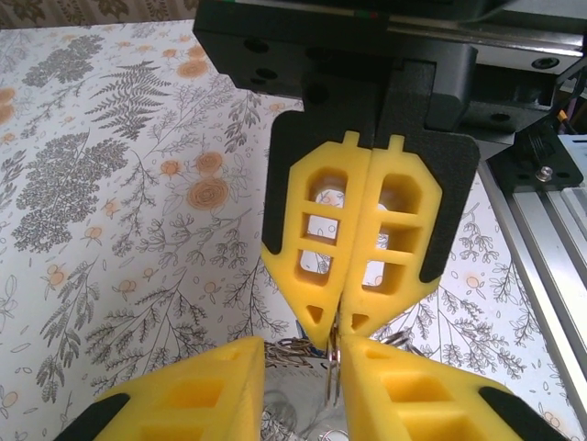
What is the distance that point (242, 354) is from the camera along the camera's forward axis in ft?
0.262

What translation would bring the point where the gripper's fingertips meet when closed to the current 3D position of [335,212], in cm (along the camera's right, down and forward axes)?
(0.9, -3.7, 0.3)

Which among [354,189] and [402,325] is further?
[402,325]

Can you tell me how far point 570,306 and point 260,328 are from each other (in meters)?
0.226

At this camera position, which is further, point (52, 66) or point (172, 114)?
point (52, 66)

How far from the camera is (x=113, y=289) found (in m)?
0.283

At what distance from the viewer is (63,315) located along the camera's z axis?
0.893 ft

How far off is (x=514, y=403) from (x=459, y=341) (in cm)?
21.0

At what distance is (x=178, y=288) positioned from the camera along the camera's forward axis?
11.07 inches

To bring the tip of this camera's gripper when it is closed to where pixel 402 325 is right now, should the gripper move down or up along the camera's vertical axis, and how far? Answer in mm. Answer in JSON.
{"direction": "down", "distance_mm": 41}

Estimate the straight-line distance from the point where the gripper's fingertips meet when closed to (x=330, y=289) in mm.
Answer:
19

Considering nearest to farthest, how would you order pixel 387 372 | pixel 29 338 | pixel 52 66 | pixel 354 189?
pixel 387 372, pixel 354 189, pixel 29 338, pixel 52 66

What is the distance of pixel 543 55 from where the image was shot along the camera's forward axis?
9.0cm

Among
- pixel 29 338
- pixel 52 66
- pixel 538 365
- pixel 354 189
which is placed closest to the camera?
pixel 354 189

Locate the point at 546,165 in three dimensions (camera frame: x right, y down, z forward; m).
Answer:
(0.229, -0.051, 0.324)

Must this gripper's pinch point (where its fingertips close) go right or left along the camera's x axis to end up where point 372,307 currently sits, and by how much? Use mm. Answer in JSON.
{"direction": "right", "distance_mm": 20}

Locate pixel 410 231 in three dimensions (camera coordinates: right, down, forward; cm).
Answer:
(3.2, 0.3, 10.0)

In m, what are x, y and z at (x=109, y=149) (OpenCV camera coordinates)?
(-0.200, -0.077, 0.380)

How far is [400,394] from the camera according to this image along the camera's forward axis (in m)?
0.073

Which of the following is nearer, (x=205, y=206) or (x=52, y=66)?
(x=205, y=206)

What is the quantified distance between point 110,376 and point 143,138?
0.808ft

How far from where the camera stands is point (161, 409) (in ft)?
0.199

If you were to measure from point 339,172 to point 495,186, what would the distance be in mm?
287

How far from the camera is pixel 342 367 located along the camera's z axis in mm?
96

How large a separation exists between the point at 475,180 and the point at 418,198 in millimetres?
272

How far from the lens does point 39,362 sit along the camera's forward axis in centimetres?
25.3

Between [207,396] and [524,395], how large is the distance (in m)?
0.236
